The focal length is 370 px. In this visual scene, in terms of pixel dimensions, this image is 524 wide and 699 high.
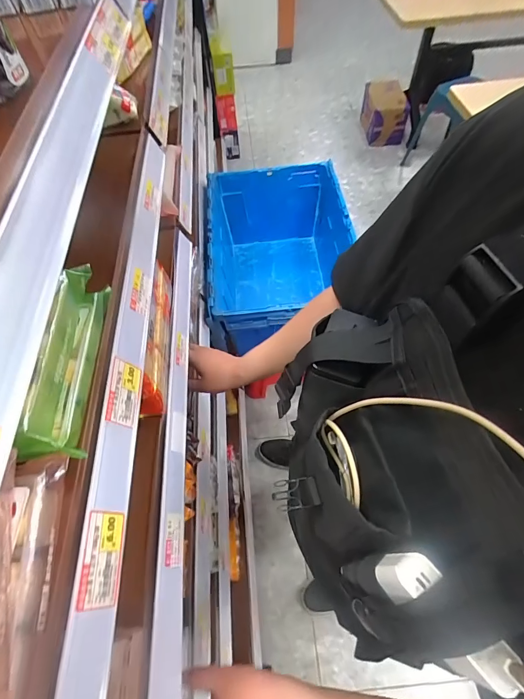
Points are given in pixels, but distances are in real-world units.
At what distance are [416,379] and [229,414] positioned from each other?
3.908 ft

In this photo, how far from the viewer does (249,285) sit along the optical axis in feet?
4.518

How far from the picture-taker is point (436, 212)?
0.922 ft

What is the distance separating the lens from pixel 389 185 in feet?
8.150

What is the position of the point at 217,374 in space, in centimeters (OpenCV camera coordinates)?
(-8.1, 4.5, 66.9)

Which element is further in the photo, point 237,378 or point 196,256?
point 196,256

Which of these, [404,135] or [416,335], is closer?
[416,335]

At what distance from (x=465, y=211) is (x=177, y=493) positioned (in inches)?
19.00

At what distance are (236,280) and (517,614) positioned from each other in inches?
49.89

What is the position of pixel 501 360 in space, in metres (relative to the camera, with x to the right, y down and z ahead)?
(0.144, 0.007, 0.221)

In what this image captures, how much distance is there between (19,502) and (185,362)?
1.292ft

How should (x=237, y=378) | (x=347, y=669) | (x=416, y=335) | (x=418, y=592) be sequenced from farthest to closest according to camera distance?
(x=347, y=669) > (x=237, y=378) > (x=416, y=335) > (x=418, y=592)

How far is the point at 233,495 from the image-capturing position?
3.816ft

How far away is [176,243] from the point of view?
2.574ft

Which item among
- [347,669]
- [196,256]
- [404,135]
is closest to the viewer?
[196,256]

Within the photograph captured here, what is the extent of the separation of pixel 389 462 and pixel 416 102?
8.897 ft

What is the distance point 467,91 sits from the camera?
153.3cm

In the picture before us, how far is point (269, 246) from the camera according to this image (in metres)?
1.475

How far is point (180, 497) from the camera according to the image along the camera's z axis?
526mm

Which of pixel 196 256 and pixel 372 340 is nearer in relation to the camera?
pixel 372 340

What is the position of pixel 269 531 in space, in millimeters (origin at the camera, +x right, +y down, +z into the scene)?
(30, 688, 1398)

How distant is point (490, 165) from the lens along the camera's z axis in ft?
0.791

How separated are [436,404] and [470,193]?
0.475 feet
